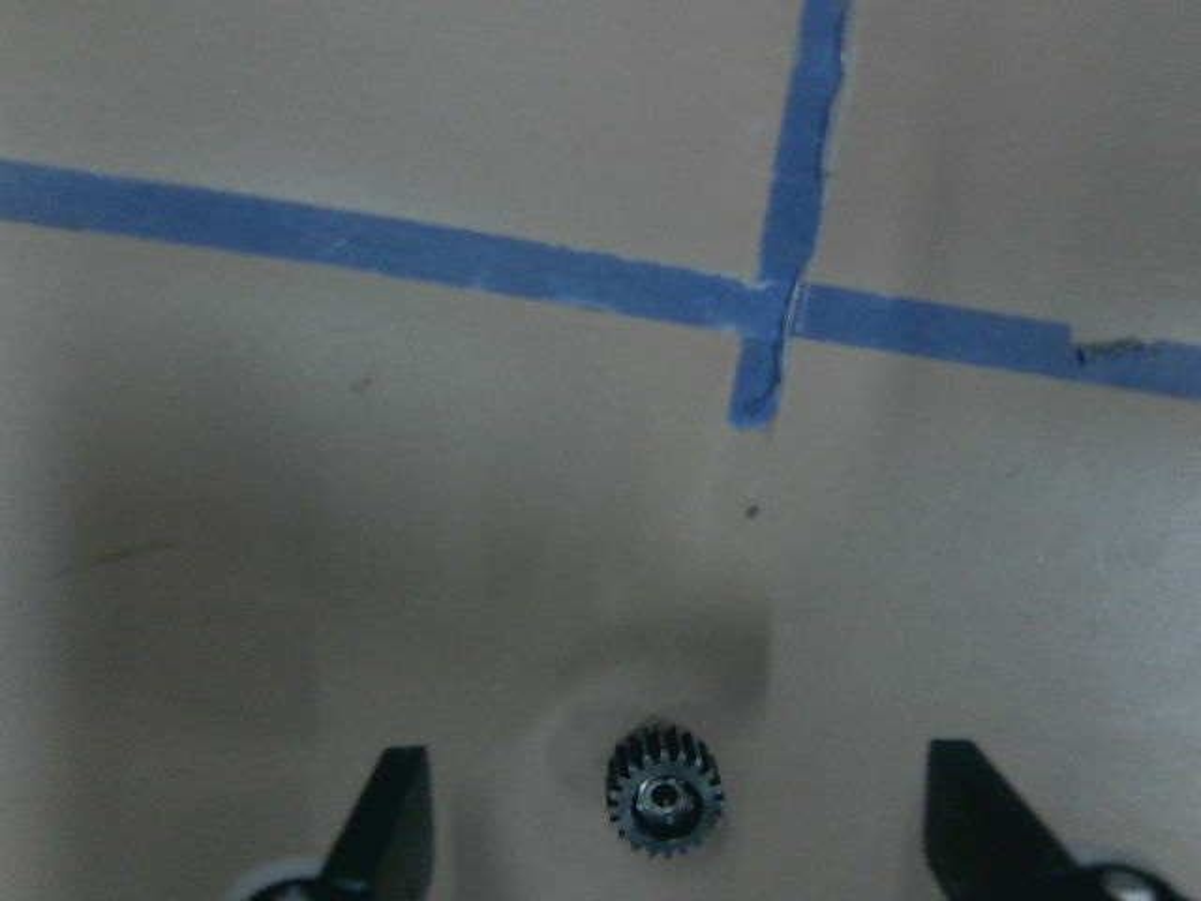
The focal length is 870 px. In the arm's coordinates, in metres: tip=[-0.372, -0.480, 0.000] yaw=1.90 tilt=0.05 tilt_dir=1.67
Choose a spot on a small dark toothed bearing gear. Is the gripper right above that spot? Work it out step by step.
Small dark toothed bearing gear: pixel (665, 796)
Where the gripper would land: (671, 761)
Offset right in the image ≈ -0.001 m
Offset up in the image ≈ -0.008 m
Image right, in the arm's axes = (cos(yaw), sin(yaw)) = (cos(1.90), sin(1.90)) = (-0.323, 0.946)
Image up, in the arm's axes = (-sin(yaw), cos(yaw)) = (-0.946, -0.323)
Move = offset right · image right + offset up · image up = -0.001 · (-0.323, 0.946) + (-0.008) · (-0.946, -0.323) = (0.008, 0.002) m
Target = tip + move = (-0.372, -0.480) + (0.008, 0.002) = (-0.364, -0.478) m
Length of the move = √(0.008² + 0.002²) = 0.008 m
Lined up (within 0.02 m)? 0.008 < 0.02, so yes
